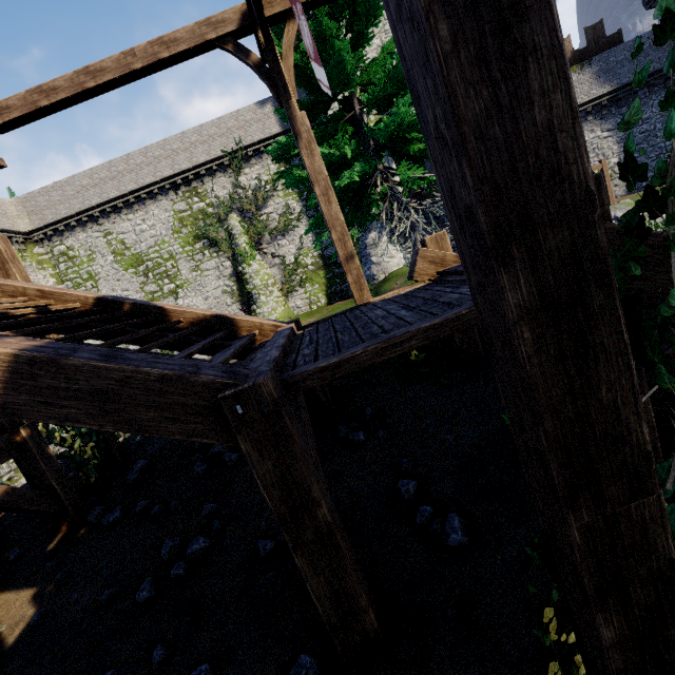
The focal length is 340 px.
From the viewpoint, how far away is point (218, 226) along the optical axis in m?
27.5

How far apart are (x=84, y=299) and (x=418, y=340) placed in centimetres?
519

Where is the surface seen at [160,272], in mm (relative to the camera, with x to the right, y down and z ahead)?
(-14583, -5354, 27859)

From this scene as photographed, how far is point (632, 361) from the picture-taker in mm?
1067

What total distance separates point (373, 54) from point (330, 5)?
19.6 meters

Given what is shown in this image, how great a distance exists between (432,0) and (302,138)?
6.07 metres

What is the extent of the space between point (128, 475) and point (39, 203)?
98.4ft

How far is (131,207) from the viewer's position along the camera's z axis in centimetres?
2686

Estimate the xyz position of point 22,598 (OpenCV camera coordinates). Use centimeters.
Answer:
(-465, 385, 498)

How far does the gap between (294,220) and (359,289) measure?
23.0 meters

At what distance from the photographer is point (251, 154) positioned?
86.4ft

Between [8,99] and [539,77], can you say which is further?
[8,99]

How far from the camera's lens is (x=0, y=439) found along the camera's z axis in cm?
532

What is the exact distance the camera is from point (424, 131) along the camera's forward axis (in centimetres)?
112

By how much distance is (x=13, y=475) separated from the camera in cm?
1026

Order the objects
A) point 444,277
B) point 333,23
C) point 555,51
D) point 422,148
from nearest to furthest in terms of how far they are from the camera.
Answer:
point 555,51
point 444,277
point 333,23
point 422,148

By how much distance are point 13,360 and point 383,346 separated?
104 inches

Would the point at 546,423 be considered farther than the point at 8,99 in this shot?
No

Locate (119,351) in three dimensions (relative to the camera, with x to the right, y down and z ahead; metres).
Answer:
(-1.73, 0.11, 2.68)

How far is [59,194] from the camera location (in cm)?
2597

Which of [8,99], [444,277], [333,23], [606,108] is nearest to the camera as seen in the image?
[444,277]

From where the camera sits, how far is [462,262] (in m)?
1.21

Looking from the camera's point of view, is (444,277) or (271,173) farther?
(271,173)
